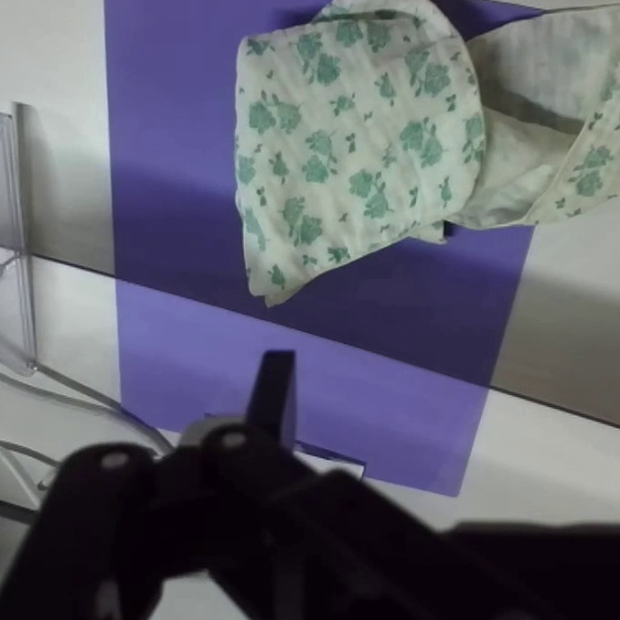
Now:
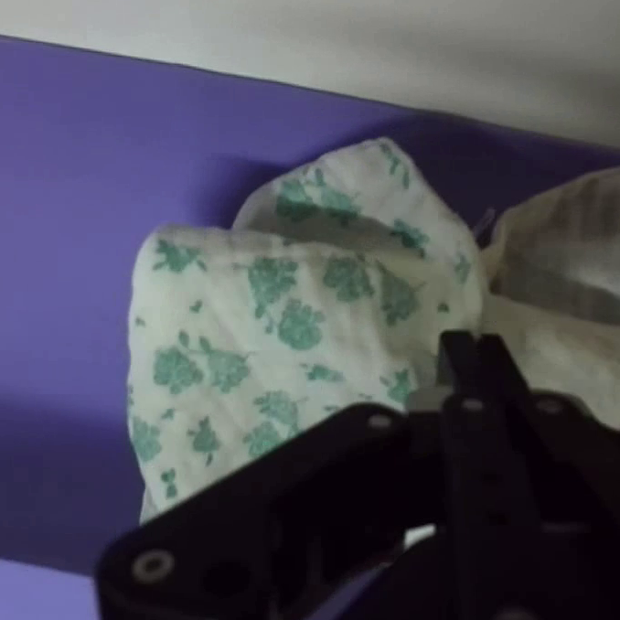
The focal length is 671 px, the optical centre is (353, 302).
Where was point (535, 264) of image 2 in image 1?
[481, 84]
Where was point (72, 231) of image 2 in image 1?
[202, 67]
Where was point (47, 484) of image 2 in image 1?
[184, 238]
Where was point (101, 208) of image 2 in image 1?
[219, 52]
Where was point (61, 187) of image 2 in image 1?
[196, 38]
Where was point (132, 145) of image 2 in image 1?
[237, 10]
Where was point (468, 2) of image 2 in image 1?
out of view
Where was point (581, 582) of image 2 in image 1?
on the gripper
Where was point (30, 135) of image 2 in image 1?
[179, 5]
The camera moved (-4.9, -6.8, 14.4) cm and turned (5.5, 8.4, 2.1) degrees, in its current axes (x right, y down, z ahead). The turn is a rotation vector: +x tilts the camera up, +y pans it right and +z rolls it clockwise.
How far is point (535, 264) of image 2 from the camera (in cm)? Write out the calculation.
In image 1: (481, 84)
Lens distortion: small
Without the rotation = (481, 84) rotated by (-5.5, -8.4, -2.1) degrees = (373, 154)
Shift in x = 373 - 535 = -162 px
Pixels from centre = 373 - 353 = 20 px
Depth = (focal length * move right - pixels from centre * move ahead) / shift = (671 * (-4.9) - 20 * 14.4) / (-162) = (-3287.9 - 288) / (-162) = -3575.9 / (-162) = 22.1 cm
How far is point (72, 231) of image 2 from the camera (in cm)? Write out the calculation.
In image 1: (202, 67)
Lens distortion: small
Without the rotation = (202, 67) rotated by (-5.5, -8.4, -2.1) degrees = (93, 136)
Shift in y = 136 - 231 = -95 px
Pixels from centre = 136 - 302 = -166 px
Depth = (focal length * move down - pixels from centre * move ahead) / shift = (671 * (-6.8) - (-166) * 14.4) / (-95) = (-4562.8 - (-2390.4)) / (-95) = -2172.4 / (-95) = 22.9 cm
